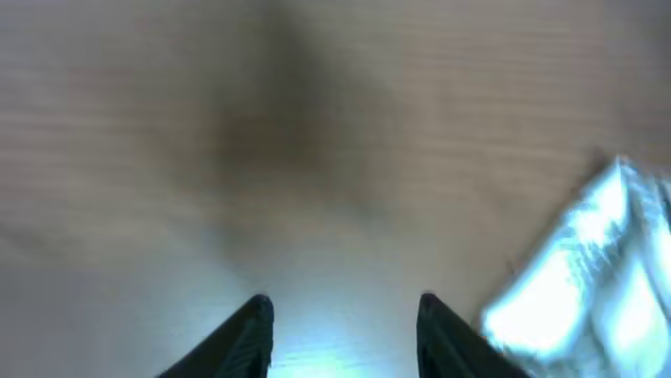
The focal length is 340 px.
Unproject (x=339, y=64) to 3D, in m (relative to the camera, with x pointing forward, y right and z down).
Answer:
(0.191, 0.000, -0.070)

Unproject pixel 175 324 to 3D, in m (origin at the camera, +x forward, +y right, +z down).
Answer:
(0.167, -0.081, 0.067)

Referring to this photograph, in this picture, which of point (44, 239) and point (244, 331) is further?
point (44, 239)

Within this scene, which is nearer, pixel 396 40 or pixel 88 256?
pixel 88 256

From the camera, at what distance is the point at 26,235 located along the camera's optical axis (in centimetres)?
15.8

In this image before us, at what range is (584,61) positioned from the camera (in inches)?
8.73

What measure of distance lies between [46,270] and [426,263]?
7.50 inches

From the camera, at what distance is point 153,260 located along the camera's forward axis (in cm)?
16.7

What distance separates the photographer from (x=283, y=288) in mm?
178

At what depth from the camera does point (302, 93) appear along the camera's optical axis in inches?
7.34

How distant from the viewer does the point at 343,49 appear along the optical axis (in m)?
0.192

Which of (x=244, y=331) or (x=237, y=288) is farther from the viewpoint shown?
(x=237, y=288)

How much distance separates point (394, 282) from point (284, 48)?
0.142m

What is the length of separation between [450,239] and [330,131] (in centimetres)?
9.2

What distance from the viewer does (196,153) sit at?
174mm

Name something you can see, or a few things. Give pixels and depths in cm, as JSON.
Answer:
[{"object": "white cloth", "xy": [587, 284], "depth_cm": 20.4}]

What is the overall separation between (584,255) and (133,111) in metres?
0.268

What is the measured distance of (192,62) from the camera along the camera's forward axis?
17.7 cm
